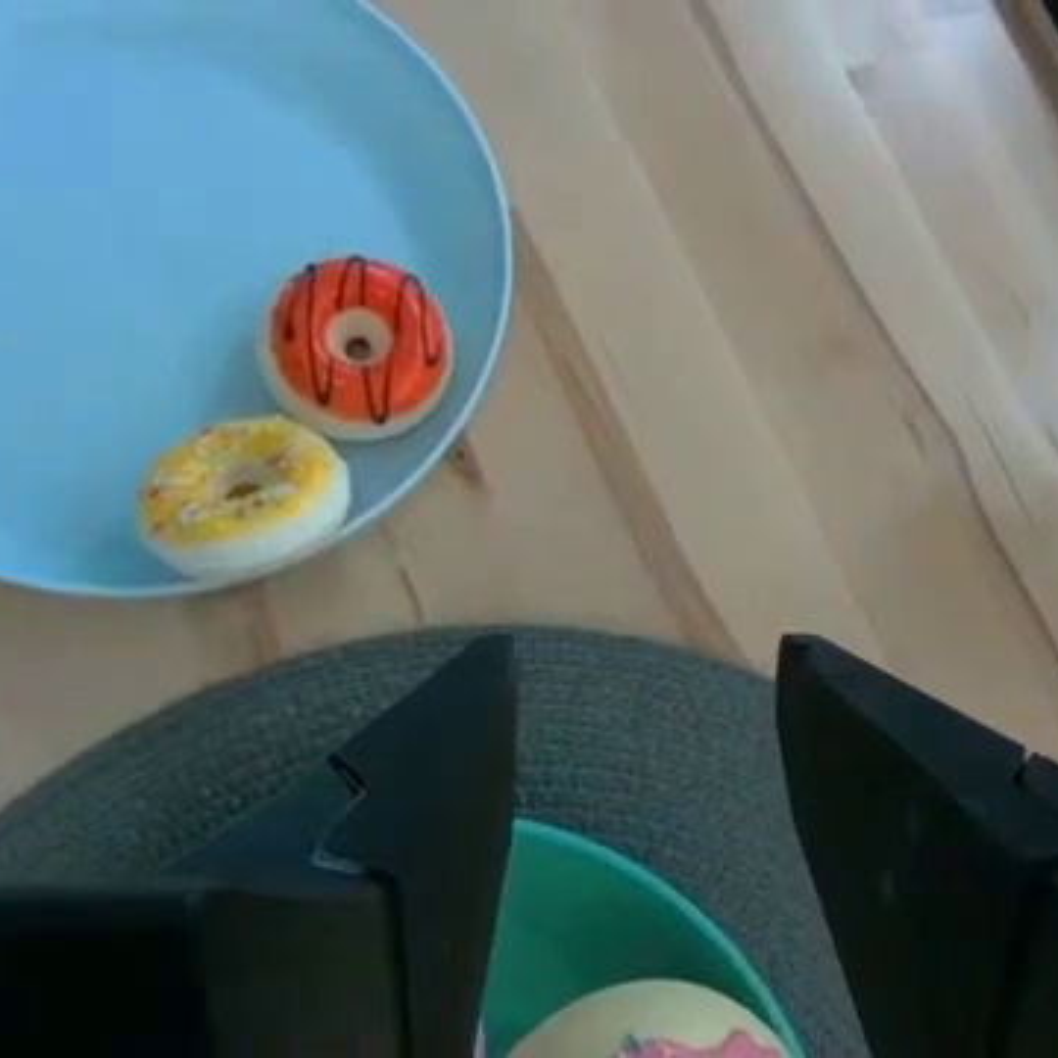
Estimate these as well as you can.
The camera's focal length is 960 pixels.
How wide is the small yellow donut at x=245, y=495, so I know how far to open the claw?
(1) 4.5 cm (2) 1.5 cm (3) 2.6 cm
(1) 4.5 cm

How far from the light-blue plate at x=42, y=180 is the small yellow donut at x=245, y=495?
(1) 3.2 cm (2) 1.7 cm (3) 11.7 cm (4) 6.1 cm
(3) 11.7 cm

Which one is more in the foreground, the small yellow donut at x=245, y=495 or the light-blue plate at x=42, y=180?
(1) the small yellow donut (2) the light-blue plate
(1) the small yellow donut

